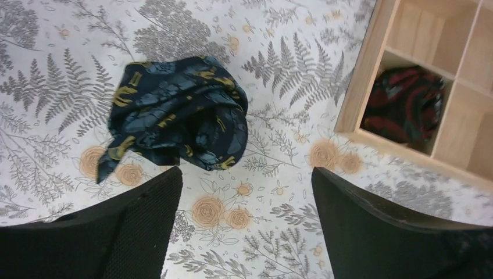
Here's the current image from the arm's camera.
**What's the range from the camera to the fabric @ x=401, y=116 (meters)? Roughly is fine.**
About 0.29 meters.

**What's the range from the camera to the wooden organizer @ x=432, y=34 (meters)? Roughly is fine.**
About 0.37 meters.

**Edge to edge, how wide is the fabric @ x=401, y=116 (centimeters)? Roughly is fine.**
About 9 centimeters.

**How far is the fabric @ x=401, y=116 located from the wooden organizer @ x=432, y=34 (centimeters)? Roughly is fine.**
About 18 centimeters.

